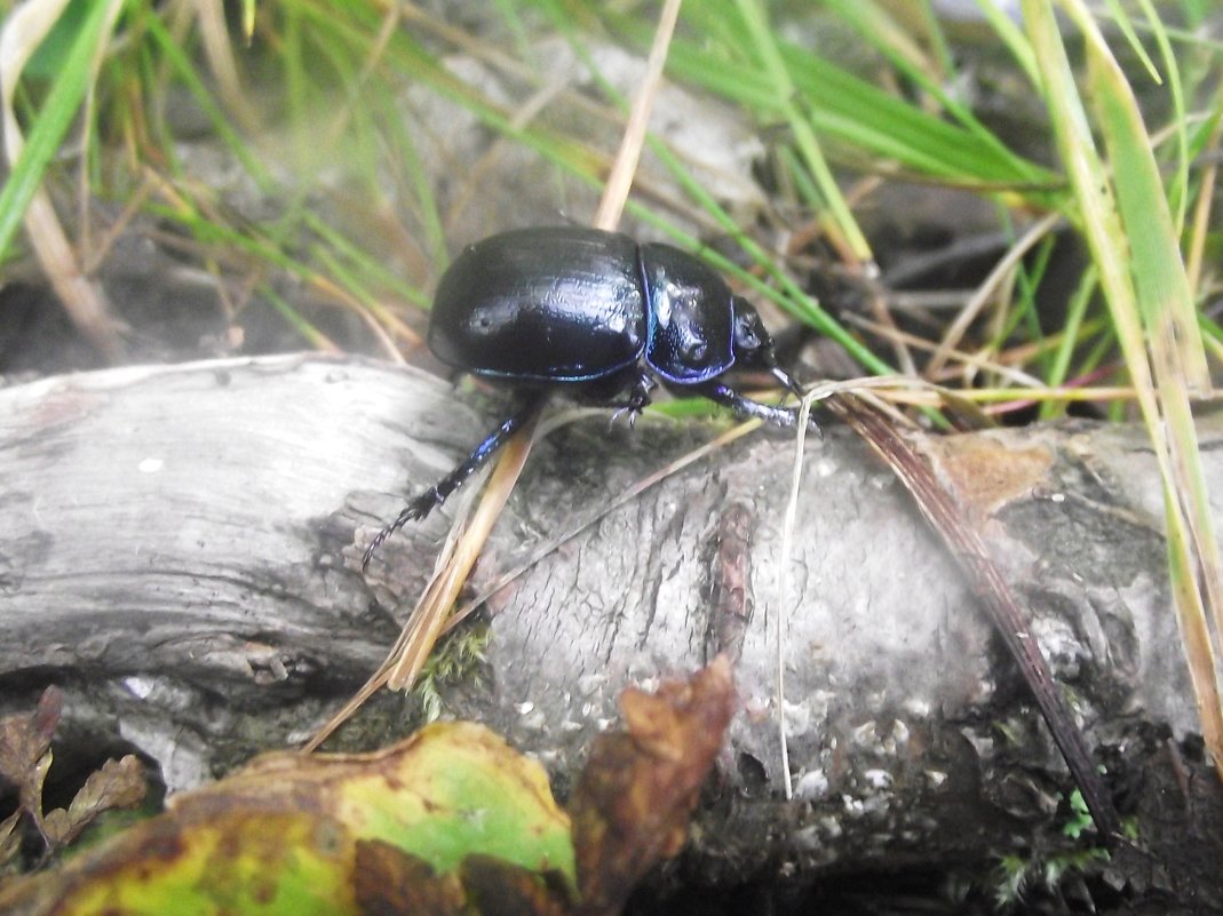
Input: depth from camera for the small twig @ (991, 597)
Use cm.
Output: It's 6.2 centimetres away.
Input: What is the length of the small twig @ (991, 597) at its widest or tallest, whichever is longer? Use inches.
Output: Roughly 1.1 inches at its longest.
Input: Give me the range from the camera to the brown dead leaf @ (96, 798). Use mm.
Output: The camera is 60 millimetres from the brown dead leaf @ (96, 798).
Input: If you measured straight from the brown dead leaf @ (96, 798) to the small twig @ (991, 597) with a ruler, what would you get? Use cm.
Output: Best guess: 4.7 centimetres.
